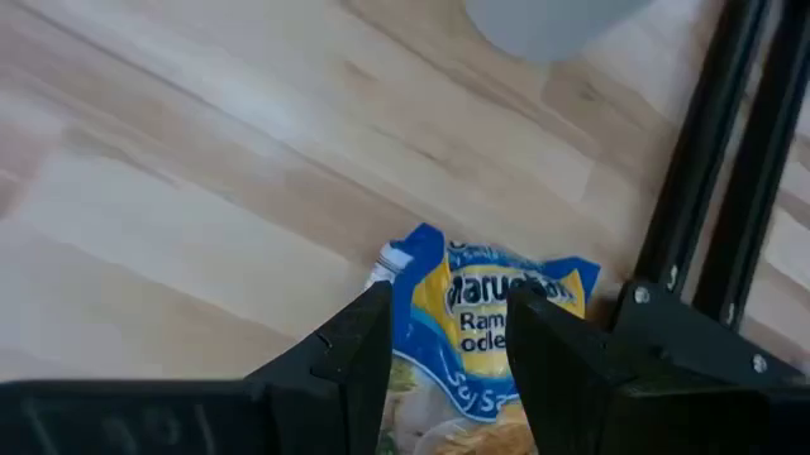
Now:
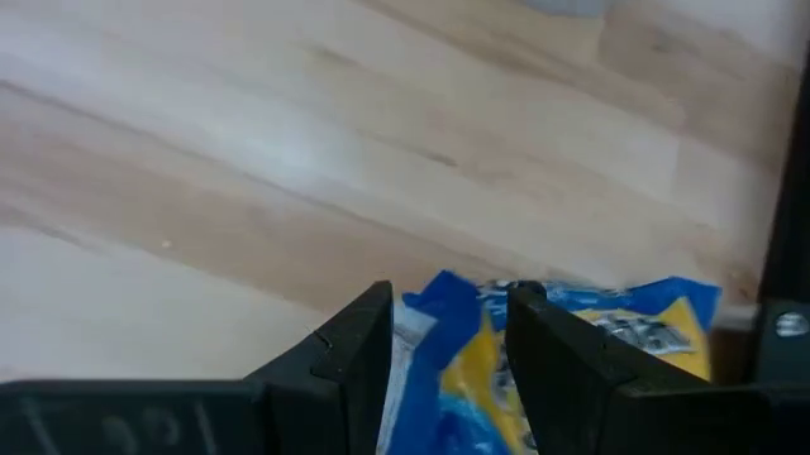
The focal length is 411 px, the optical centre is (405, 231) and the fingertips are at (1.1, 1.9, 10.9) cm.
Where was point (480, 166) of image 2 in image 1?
[452, 162]
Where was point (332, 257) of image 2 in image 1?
[342, 212]
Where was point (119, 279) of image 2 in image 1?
[191, 210]
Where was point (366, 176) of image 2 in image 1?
[372, 159]
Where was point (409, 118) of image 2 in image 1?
[407, 122]
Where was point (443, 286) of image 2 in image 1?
[421, 234]
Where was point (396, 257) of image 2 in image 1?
[387, 216]
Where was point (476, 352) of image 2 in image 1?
[437, 279]
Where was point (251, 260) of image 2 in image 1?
[286, 209]
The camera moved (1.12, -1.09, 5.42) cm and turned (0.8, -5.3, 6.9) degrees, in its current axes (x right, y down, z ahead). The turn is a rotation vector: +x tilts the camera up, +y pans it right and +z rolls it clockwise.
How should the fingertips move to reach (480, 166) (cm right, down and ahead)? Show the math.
In image 1: (452, 162)
Lens distortion: small
Corrected for the turn = (452, 162) rotated by (-0.8, 5.3, -6.9) degrees = (482, 159)
Shift in y = 159 - 166 = -7 px, too small to triangulate
Depth by eye: about 13.9 cm
Right of the camera = (x - centre x) * depth / focal length = (480 - 405) * 13.9 / 411 = 2.5 cm
Down from the camera = (y - centre y) * depth / focal length = (166 - 231) * 13.9 / 411 = -2.2 cm
From the fingertips = (right, down, depth) - fingertips = (2.5, -2.2, 13.9) - (1.1, 1.9, 10.9) = (1.4, -4.1, 3.0) cm
If I closed now, would that point be between the fingertips? no
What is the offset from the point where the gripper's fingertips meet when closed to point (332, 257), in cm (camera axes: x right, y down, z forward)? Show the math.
In image 1: (342, 212)
Lens distortion: small
Corrected for the turn = (342, 212) rotated by (-0.8, 5.3, -6.9) degrees = (379, 223)
Shift in x = 379 - 332 = 47 px
Pixels from centre = 379 - 405 = -26 px
Depth = (focal length * move right - pixels from centre * move ahead) / shift = (411 * 1.12 - (-26) * 5.42) / 47 = (460.32 - (-140.92)) / 47 = 601.24 / 47 = 12.8 cm
Right of the camera = (x - centre x) * depth / focal length = (332 - 405) * 12.8 / 411 = -2.3 cm
Down from the camera = (y - centre y) * depth / focal length = (257 - 231) * 12.8 / 411 = 0.8 cm
From the fingertips = (right, down, depth) - fingertips = (-2.3, 0.8, 12.8) - (1.1, 1.9, 10.9) = (-3.4, -1.1, 1.9) cm
If I closed now, would that point be between the fingertips? no
